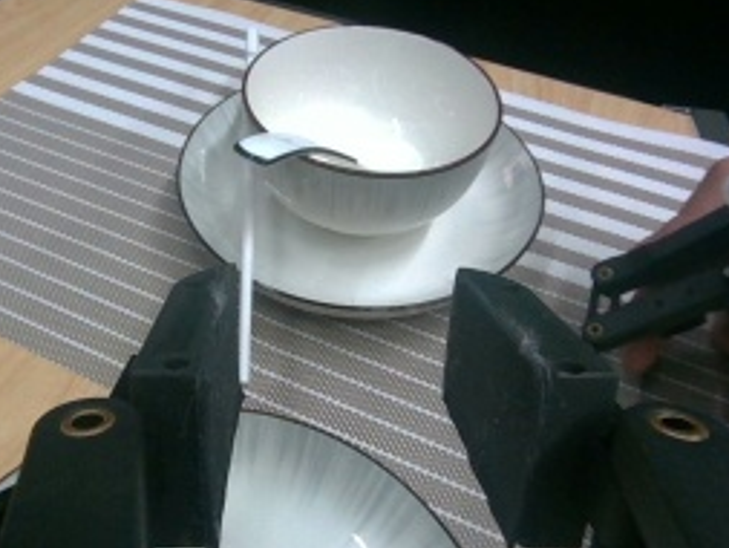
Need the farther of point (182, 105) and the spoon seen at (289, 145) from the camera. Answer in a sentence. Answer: Given point (182, 105) and the spoon seen at (289, 145), the farther one from the lens is point (182, 105).
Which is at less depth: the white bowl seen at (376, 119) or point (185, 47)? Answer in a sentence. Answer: Measured from the camera, the closer of the white bowl seen at (376, 119) and point (185, 47) is the white bowl seen at (376, 119).
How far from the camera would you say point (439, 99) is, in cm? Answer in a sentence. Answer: Relative to the camera, point (439, 99) sits at a depth of 31.6 cm.
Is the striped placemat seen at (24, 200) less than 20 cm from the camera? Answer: nope
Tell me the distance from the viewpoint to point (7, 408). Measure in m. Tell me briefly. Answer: Looking through the camera, point (7, 408) is about 0.241 m away.
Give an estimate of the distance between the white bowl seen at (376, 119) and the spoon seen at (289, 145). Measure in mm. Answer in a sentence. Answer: The straight-line distance between the white bowl seen at (376, 119) and the spoon seen at (289, 145) is 103 mm.
